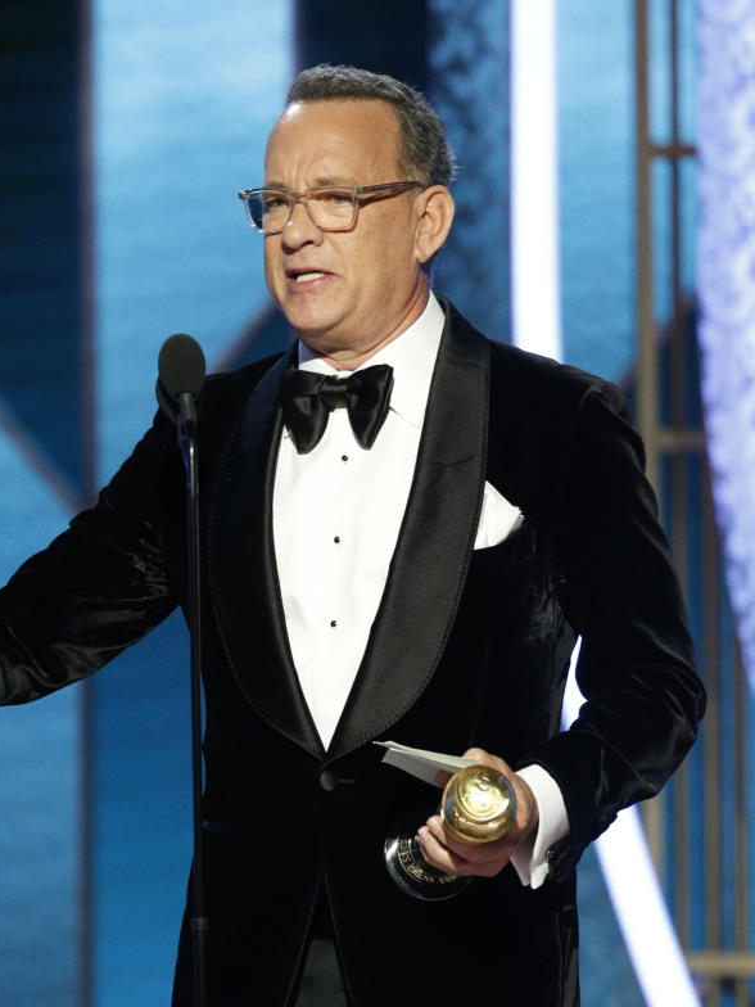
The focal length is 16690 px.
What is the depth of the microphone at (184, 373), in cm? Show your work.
Opposite edges: (179, 333), (175, 424)
Real span across the view ≈ 7.5 cm
Span in the image = sqrt((179 - 175)^2 + (424 - 333)^2) = 91 px
Depth = focal length * real span / span in the image = 16690 * 7.5 / 91 = 1375.5 cm
